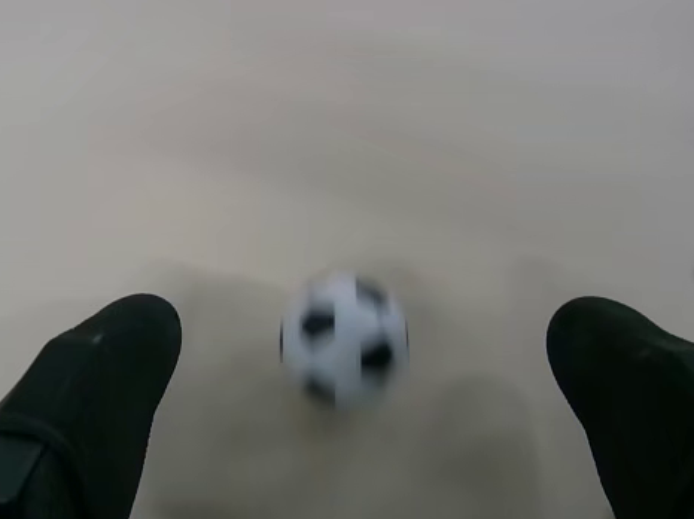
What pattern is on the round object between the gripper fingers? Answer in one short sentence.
It has black patches on a white background, like a classic soccer ball.

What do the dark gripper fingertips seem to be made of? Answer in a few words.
Black plastic or rubber

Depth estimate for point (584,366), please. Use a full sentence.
From the viewpoint of this photo, point (584,366) is 8.9 cm away.

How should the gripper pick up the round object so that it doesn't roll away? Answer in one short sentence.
Center the fingers on both sides of it and close them gently and evenly.

